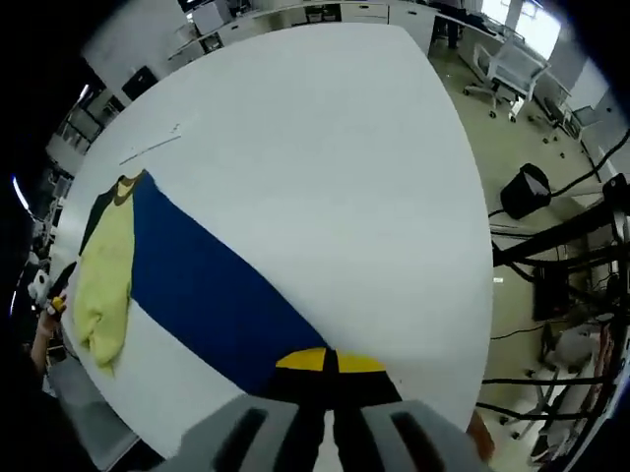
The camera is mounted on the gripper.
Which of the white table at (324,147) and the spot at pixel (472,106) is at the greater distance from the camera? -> the spot at pixel (472,106)
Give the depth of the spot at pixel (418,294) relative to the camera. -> 15.0 cm
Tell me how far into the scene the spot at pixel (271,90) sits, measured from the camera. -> 24.2 cm
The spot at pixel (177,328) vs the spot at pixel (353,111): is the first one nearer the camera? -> yes
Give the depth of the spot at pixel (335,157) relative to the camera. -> 19.1 cm
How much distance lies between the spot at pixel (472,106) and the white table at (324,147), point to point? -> 201.5 cm
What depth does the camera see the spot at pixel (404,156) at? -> 18.4 cm
